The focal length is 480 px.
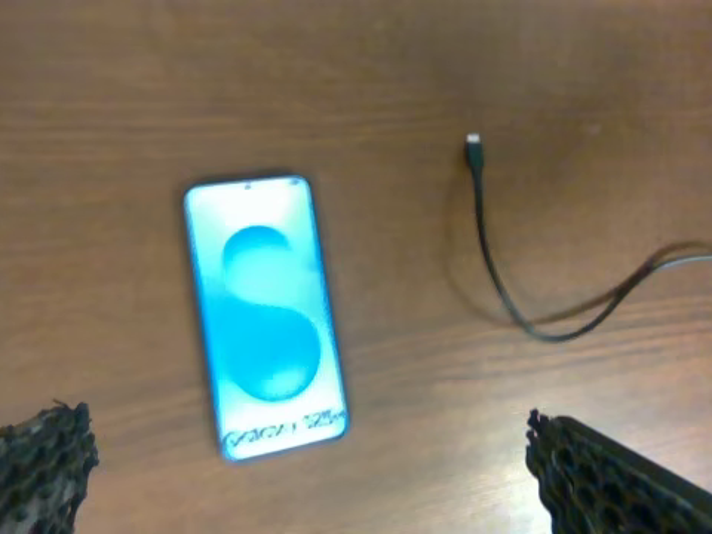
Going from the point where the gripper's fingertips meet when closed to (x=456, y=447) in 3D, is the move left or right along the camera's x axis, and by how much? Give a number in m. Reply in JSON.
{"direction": "right", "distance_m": 0.072}

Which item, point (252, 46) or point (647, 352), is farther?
point (647, 352)

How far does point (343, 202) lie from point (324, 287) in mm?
57

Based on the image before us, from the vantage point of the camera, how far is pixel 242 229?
279mm

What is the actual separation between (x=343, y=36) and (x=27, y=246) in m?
0.236

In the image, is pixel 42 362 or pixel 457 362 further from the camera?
pixel 457 362

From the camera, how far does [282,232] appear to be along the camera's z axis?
28.7 centimetres

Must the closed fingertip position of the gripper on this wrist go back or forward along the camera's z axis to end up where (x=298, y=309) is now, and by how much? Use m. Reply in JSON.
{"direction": "forward", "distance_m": 0.190}

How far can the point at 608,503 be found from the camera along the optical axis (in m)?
0.080

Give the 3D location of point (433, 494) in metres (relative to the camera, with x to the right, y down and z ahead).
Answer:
(0.049, 0.144, 0.307)

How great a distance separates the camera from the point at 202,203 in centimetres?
27.4

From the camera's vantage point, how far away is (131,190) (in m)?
0.270

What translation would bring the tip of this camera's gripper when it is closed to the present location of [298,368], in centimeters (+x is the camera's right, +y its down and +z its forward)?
(-2.6, 2.5, 18.5)

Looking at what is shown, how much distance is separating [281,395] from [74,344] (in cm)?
11.7

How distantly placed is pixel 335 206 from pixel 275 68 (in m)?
0.097

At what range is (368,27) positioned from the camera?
331mm

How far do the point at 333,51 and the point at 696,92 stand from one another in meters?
0.317

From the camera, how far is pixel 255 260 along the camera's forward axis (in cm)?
28.0

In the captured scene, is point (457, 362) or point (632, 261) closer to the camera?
point (457, 362)

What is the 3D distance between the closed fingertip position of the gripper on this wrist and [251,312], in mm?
189

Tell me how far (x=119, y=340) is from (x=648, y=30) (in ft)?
1.538

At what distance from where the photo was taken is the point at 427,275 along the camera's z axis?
0.323 m

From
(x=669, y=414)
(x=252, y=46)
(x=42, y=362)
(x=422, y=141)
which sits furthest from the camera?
(x=669, y=414)

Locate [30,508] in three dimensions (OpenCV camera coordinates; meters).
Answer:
(-0.057, 0.042, 0.079)

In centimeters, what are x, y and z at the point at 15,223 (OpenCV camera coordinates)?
(-18.6, -2.4, 24.9)

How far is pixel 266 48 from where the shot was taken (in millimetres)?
306

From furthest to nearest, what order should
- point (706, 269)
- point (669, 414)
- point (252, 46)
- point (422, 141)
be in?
point (706, 269) > point (669, 414) > point (422, 141) > point (252, 46)
